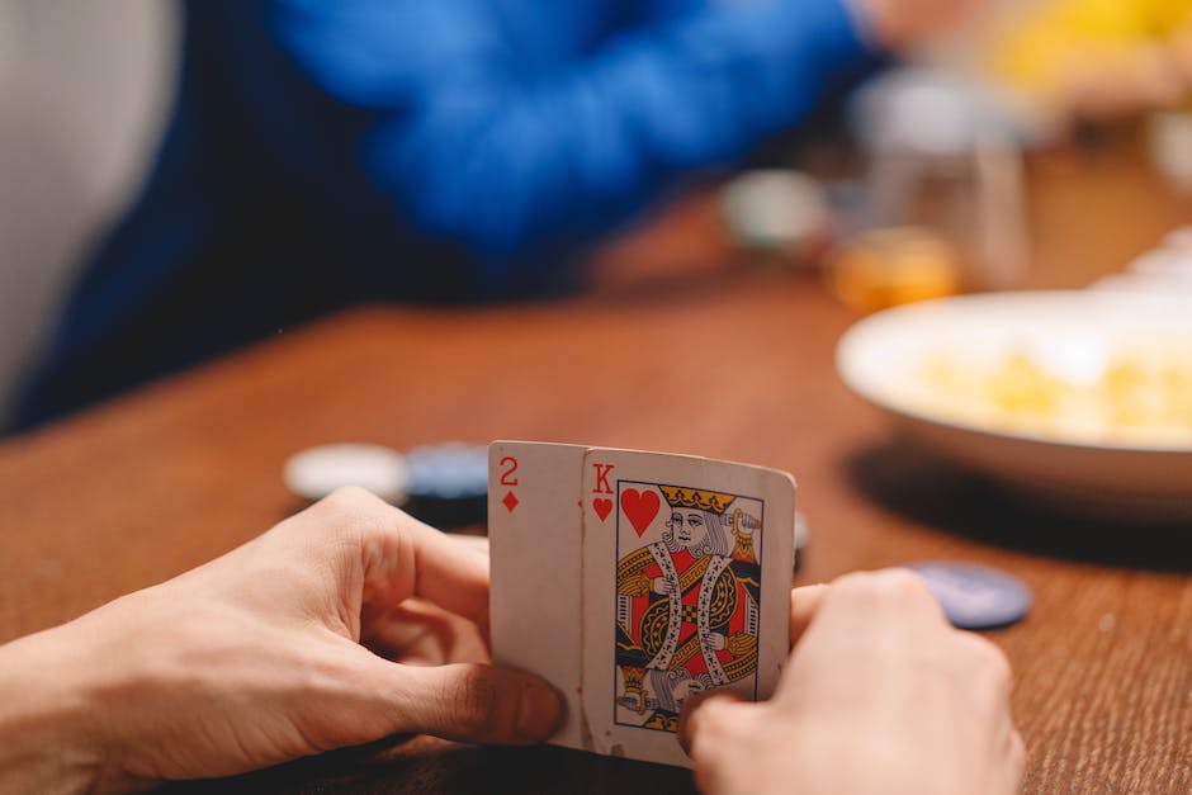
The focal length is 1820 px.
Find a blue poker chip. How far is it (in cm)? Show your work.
Position in the image: (975, 594)
Endpoints: (904, 567), (1029, 610)
Apparent size = sqrt((1029 - 904)**2 + (610 - 567)**2) = 132 px
Actual size ~ 3.9 cm
Depth = focal length * actual size / apparent size = 1820 * 3.9 / 132 = 53.8 cm
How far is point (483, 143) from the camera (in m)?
1.057
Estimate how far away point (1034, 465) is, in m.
0.578
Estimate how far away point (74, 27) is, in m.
1.208
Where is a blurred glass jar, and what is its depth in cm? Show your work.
Position in the image: (946, 173)
Endpoints: (888, 74), (1010, 287)
Apparent size = sqrt((1010 - 888)**2 + (287 - 74)**2) = 245 px
Actual size ~ 13.7 cm
Depth = focal length * actual size / apparent size = 1820 * 13.7 / 245 = 101.8 cm
